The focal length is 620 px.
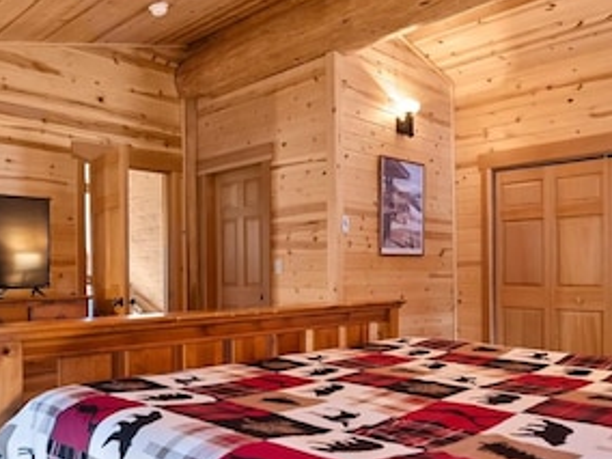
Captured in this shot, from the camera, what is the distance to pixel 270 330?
2621 mm

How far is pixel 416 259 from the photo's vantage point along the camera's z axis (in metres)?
4.83

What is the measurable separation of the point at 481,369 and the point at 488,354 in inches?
13.3

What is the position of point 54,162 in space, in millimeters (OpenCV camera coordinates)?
(-1922, -504, 4633)

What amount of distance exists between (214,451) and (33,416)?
71cm

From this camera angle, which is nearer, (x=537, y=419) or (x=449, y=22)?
(x=537, y=419)

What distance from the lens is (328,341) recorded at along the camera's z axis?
114 inches

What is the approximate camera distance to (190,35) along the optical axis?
485 cm

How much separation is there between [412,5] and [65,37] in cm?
250

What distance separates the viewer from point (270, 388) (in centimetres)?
188

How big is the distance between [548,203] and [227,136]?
259 cm

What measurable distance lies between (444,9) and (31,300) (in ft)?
9.92

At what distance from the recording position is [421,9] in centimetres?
350

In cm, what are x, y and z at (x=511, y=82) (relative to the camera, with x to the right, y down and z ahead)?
(160, -114, 503)

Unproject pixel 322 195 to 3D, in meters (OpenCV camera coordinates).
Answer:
(0.10, -0.23, 4.32)

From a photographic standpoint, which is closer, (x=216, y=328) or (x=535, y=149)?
(x=216, y=328)

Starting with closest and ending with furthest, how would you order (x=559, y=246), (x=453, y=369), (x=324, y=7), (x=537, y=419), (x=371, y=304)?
(x=537, y=419) → (x=453, y=369) → (x=371, y=304) → (x=324, y=7) → (x=559, y=246)

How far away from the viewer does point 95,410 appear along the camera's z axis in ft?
5.02

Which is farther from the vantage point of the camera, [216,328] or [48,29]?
[48,29]

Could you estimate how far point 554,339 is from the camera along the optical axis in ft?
16.1

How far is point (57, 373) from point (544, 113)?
164 inches

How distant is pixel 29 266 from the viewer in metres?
4.24

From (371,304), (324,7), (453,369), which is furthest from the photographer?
(324,7)
